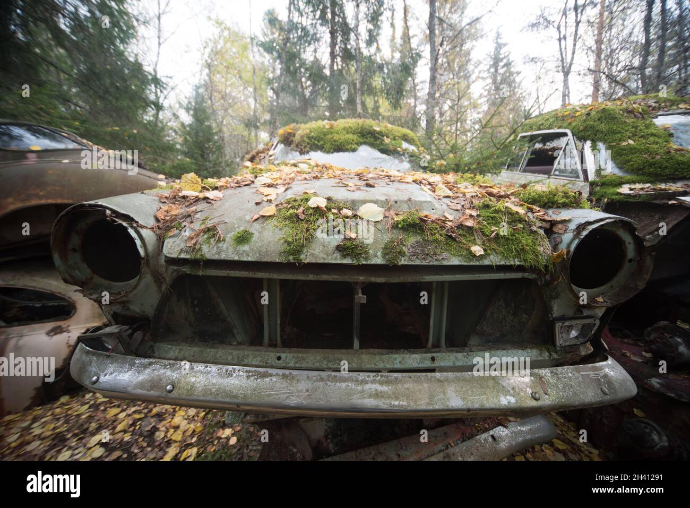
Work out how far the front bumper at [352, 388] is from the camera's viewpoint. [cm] Around 76.9 centimetres
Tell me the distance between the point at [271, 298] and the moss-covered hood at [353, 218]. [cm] Around 34.2 centimetres
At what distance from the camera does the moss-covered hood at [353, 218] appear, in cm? Around 90.2 centimetres
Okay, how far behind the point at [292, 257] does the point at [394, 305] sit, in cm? Around 31.3 centimetres
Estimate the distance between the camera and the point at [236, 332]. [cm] Around 100.3 centimetres
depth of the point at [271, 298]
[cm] Around 96.8 centimetres
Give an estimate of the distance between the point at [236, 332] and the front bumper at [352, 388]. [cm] Around 43.0 centimetres
